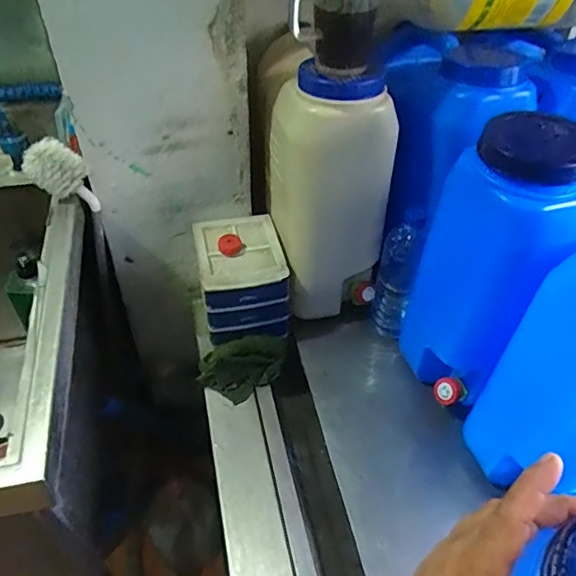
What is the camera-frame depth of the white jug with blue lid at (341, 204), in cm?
84.2
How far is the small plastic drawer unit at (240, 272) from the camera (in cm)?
92.7
